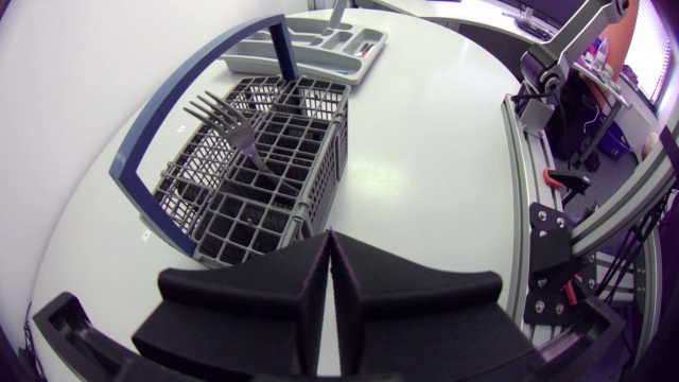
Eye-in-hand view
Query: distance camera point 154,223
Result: 4.4 inches.
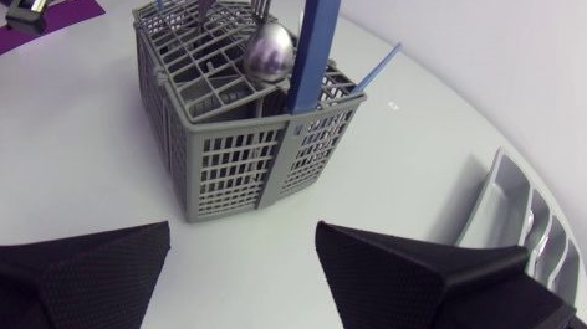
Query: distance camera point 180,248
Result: 8.9 inches.
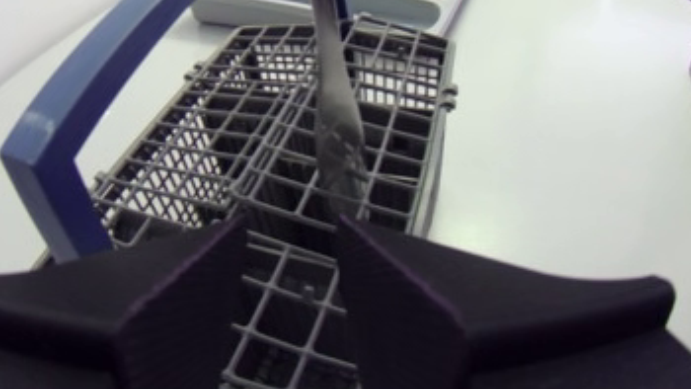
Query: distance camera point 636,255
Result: 10.8 inches.
